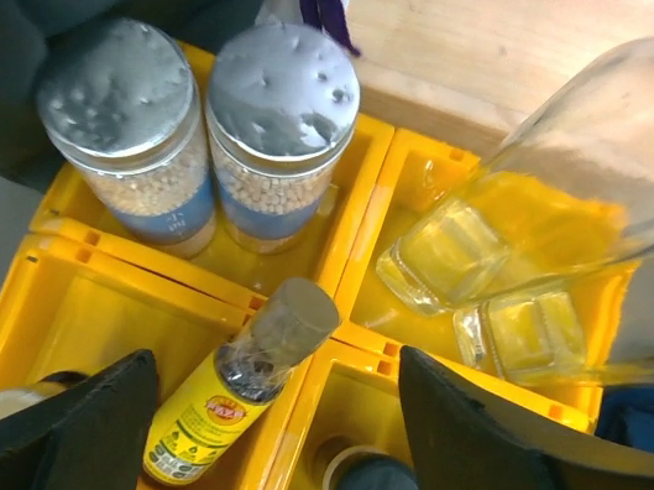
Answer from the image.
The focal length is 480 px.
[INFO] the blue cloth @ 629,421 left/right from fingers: Right: 21.4 centimeters
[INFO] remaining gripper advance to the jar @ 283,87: 9.0 centimeters
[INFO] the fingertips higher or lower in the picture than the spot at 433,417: Higher
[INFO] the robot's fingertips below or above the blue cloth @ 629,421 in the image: Above
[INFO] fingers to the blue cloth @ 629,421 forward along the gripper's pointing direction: 4.9 centimeters
